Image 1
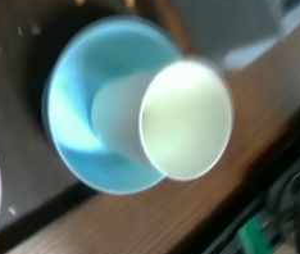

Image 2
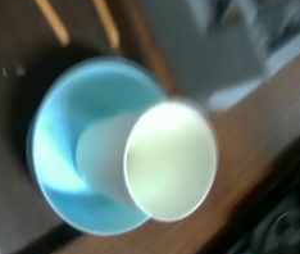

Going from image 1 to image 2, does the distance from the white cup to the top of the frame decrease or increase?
increase

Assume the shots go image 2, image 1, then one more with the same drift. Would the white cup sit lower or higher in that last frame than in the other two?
higher

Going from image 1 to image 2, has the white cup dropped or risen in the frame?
dropped

